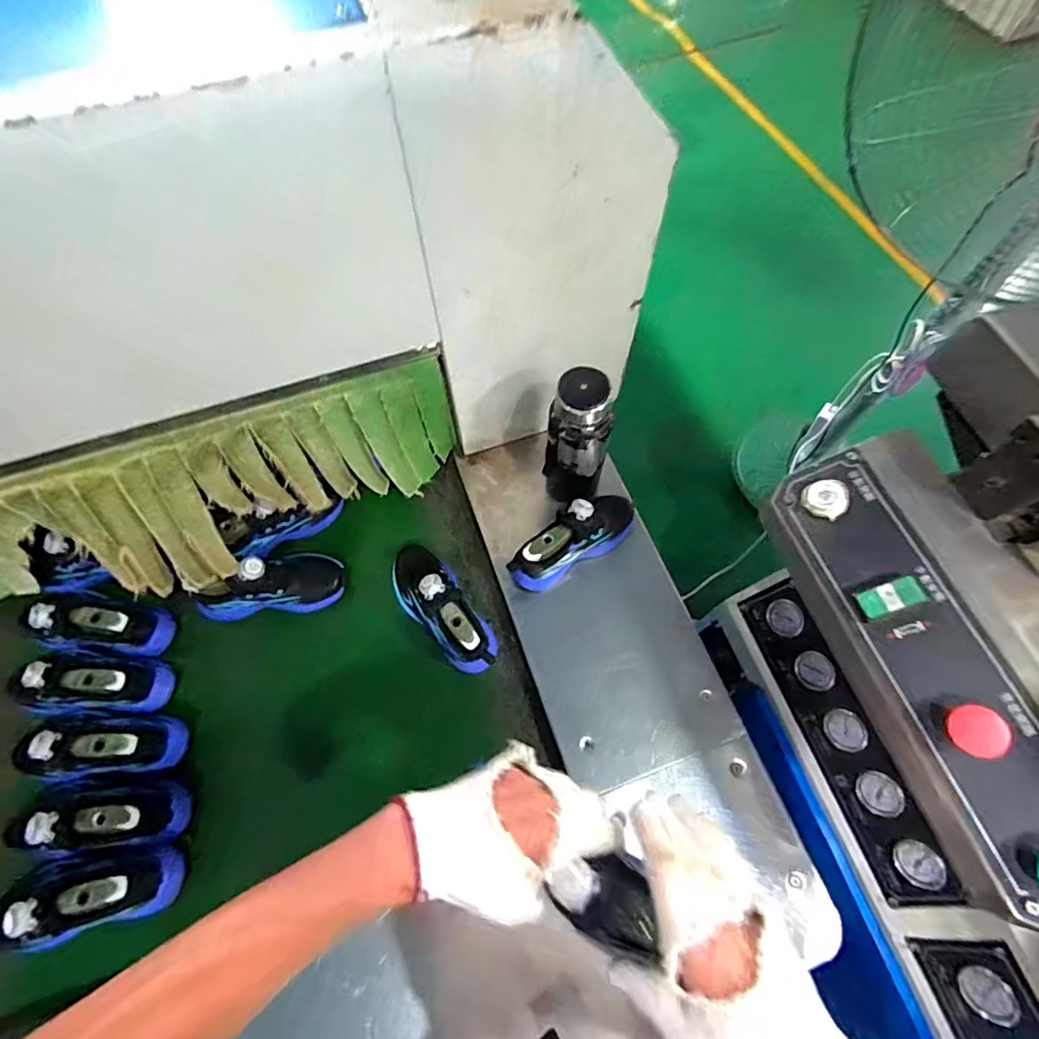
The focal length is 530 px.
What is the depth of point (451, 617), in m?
0.69
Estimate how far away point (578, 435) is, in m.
0.70
